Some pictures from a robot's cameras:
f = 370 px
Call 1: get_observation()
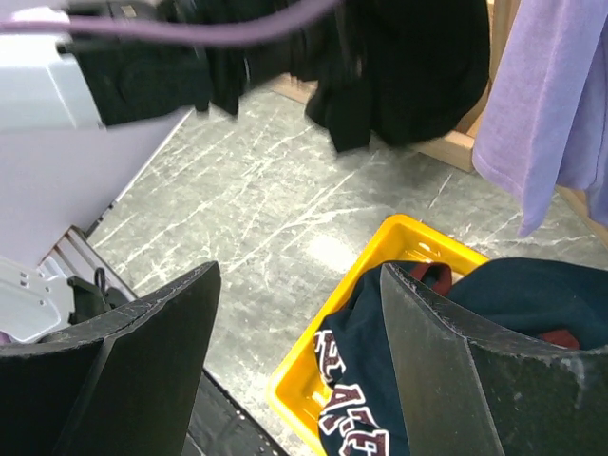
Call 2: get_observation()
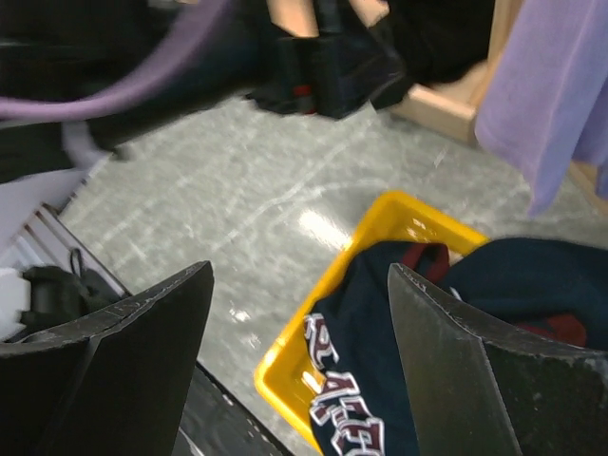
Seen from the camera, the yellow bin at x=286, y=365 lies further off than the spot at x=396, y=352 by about 77 mm.
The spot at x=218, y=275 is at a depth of 495 mm.
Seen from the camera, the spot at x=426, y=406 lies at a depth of 103 mm.
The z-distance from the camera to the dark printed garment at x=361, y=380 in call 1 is 313 mm.
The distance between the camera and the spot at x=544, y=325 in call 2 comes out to 272 mm.
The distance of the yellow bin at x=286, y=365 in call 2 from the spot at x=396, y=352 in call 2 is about 130 mm.
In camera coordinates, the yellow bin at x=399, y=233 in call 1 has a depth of 425 mm.
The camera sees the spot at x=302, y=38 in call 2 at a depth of 222 mm.
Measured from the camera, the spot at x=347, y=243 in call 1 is 493 mm away.
